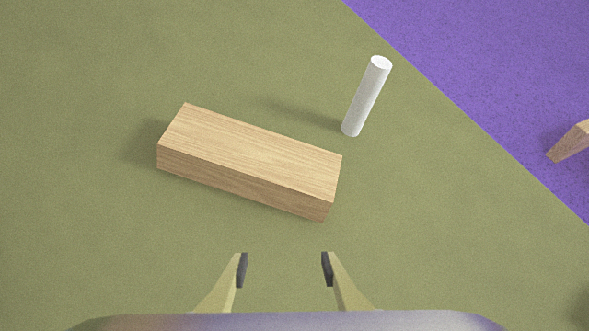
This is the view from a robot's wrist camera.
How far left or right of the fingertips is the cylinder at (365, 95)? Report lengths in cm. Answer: Right by 8.1 centimetres
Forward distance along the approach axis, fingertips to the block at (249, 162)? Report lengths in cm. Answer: About 20.5 centimetres
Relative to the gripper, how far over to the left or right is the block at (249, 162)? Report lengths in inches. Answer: Left by 1.1 inches
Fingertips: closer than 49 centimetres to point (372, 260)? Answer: Yes
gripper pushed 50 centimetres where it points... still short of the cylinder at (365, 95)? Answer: No
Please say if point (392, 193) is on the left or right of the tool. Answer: Right
